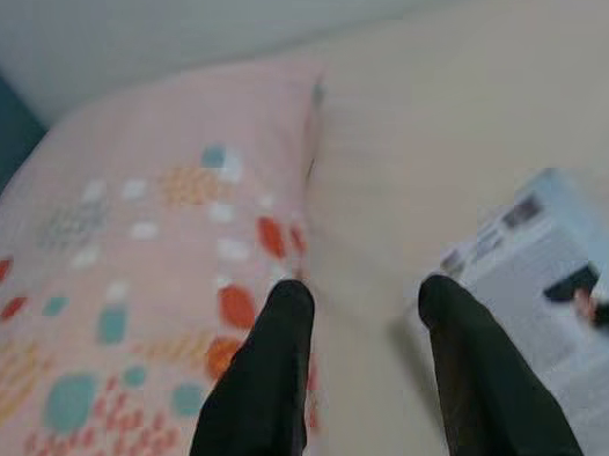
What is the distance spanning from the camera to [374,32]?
0.793 metres

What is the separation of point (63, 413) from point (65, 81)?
80.3 centimetres

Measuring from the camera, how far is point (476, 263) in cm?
32.9

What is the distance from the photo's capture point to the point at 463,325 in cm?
8.2

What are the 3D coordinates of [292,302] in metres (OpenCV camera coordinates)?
(-0.002, 0.015, 0.093)

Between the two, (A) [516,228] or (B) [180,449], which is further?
(A) [516,228]

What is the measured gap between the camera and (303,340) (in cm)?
8.5

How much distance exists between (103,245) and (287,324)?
273mm

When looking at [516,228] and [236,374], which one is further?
[516,228]

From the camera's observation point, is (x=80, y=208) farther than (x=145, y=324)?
Yes

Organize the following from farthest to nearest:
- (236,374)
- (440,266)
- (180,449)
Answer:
(440,266)
(180,449)
(236,374)

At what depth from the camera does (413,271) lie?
401 millimetres

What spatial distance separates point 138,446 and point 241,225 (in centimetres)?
16.3

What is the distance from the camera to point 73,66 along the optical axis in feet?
2.853

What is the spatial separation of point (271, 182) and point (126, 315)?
0.548 feet

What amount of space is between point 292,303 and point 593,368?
9.08 inches

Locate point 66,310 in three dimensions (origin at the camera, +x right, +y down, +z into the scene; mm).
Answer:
(-138, 48, 285)

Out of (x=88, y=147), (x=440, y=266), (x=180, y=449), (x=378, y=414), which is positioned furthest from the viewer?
(x=88, y=147)

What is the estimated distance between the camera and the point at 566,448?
60 millimetres

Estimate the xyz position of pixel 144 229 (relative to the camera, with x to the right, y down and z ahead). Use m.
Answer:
(-0.110, 0.001, 0.333)

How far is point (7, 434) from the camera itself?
0.241m

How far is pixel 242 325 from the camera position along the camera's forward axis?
287 millimetres

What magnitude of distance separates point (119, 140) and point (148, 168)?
73mm
